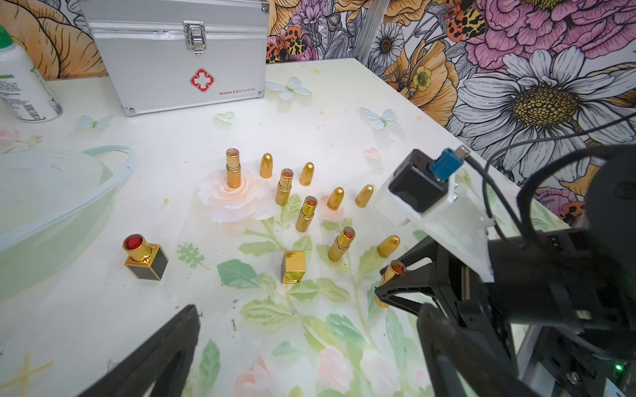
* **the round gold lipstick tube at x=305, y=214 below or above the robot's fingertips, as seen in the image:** Above.
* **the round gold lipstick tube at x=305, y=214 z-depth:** 29 cm.
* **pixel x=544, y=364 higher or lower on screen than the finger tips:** Lower.
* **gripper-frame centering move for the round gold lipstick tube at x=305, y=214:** 1 cm to the left and 7 cm down.
